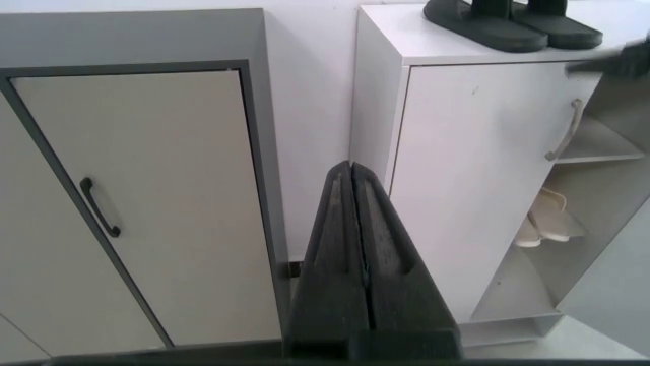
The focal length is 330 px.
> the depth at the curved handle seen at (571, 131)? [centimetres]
37.8
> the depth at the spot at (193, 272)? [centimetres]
49.4
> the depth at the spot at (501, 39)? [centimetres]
32.6
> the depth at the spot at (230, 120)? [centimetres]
34.5
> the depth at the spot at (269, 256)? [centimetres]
48.9
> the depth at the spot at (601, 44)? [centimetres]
34.3
